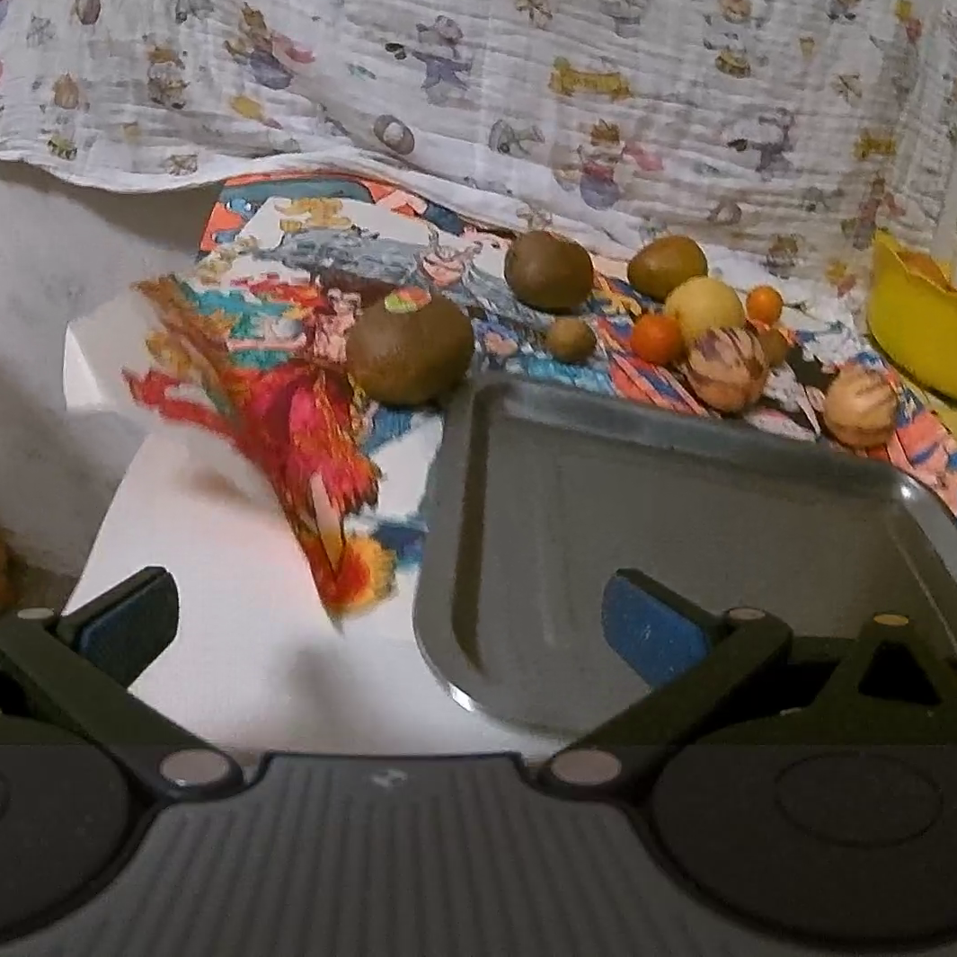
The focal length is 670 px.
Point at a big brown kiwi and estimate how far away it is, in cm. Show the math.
Pixel: (410, 351)
Opposite edges: (354, 321), (465, 376)
Apparent span = sqrt((465 - 354)^2 + (376 - 321)^2) = 124 px
Physical span: about 5.8 cm
Depth = focal length * physical span / apparent span = 670 * 5.8 / 124 = 31.3 cm
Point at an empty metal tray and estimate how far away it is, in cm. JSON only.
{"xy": [673, 509], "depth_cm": 28.1}
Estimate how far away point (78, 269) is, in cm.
63.6
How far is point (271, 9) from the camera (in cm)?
47.4
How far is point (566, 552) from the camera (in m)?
0.249
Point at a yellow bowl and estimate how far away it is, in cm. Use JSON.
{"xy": [943, 338], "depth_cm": 43.4}
